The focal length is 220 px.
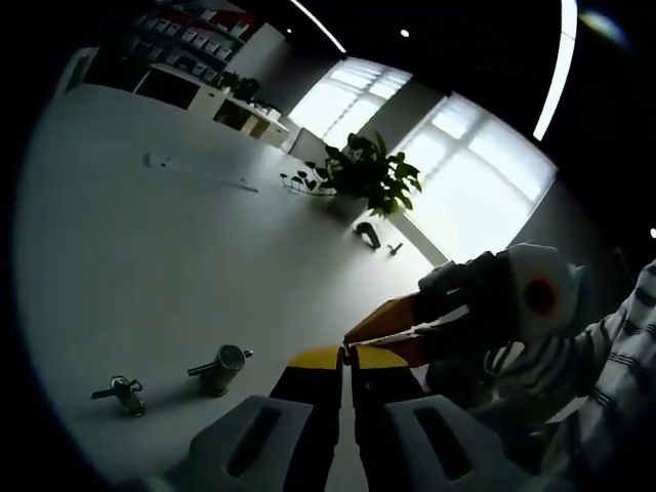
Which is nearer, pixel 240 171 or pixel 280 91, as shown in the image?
pixel 240 171

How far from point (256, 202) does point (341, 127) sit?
3.169m

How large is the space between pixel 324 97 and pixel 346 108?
65.1cm

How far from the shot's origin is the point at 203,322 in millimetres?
177

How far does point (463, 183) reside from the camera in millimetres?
2159

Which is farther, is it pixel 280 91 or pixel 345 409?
pixel 280 91

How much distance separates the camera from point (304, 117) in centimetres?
340.9

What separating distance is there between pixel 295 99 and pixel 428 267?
4.095 meters

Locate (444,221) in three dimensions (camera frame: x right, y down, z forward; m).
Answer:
(1.145, -0.328, 2.275)

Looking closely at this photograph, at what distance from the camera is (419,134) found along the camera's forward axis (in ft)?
7.877

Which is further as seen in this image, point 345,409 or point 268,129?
point 268,129

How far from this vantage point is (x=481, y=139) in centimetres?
202.2

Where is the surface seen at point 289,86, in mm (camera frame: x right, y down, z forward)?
(-1199, -3634, 3691)

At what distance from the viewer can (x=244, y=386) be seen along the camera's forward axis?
0.158 meters

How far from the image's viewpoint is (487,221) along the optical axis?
2.030 metres

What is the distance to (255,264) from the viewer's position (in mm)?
305

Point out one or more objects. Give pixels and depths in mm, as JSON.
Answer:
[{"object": "pot", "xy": [346, 206], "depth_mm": 833}]

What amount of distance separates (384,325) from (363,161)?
75.0 cm
